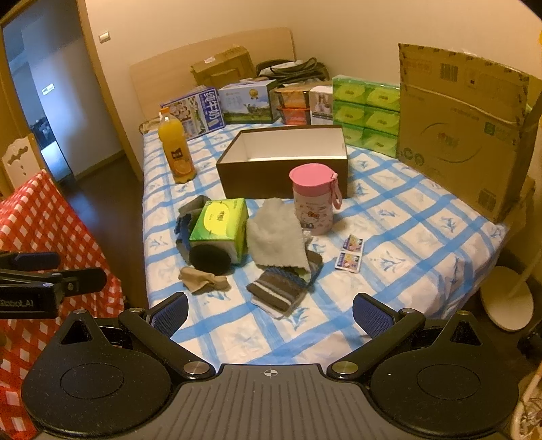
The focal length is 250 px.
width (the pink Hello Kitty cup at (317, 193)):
10.2 cm
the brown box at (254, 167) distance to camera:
62.8 cm
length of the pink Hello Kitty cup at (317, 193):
15.8 cm
